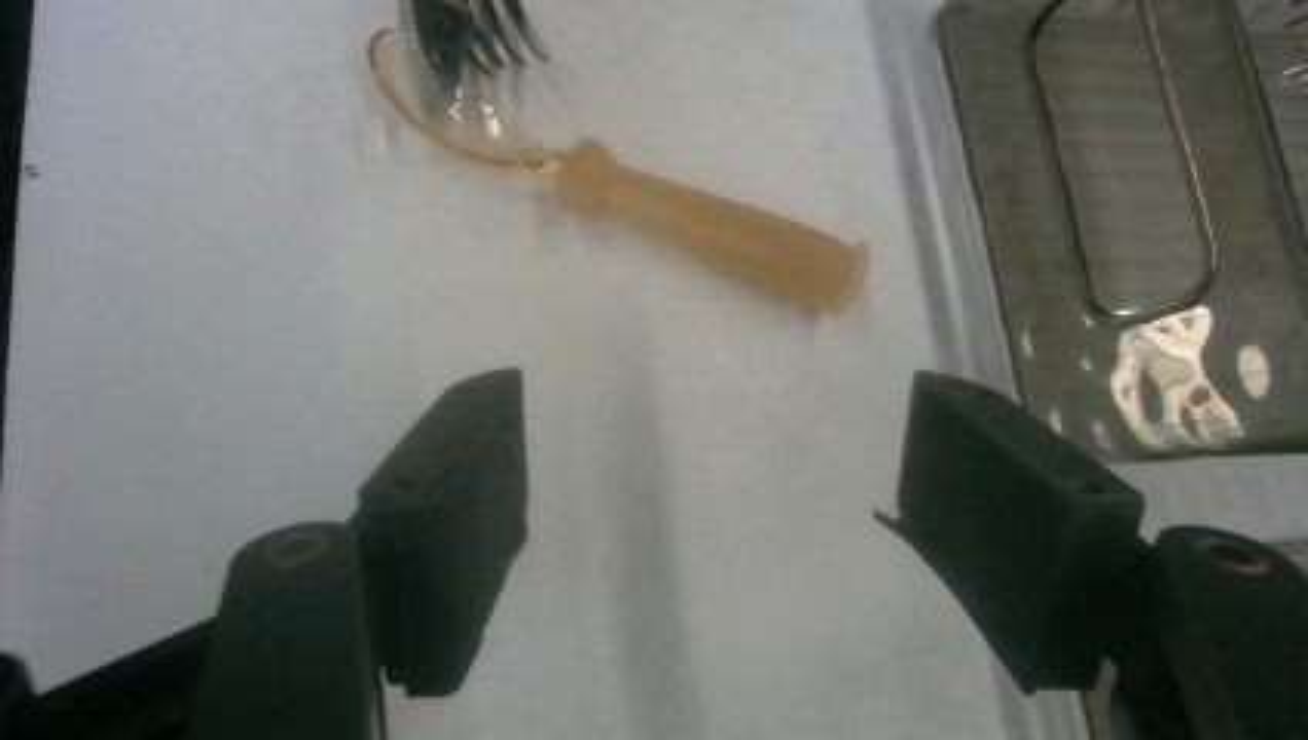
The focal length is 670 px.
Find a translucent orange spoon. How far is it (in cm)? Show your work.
Location: (791, 257)
Edges: (374, 69), (856, 291)
Size in the image = √((856 − 374)² + (291 − 69)²) = 531 px
Actual size ≈ 13.5 cm
Distance from the camera = focal length × actual size ÷ size in the image = 670 × 13.5 ÷ 531 = 17.0 cm
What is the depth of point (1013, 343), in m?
0.192
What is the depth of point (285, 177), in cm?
15.6
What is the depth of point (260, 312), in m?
0.149
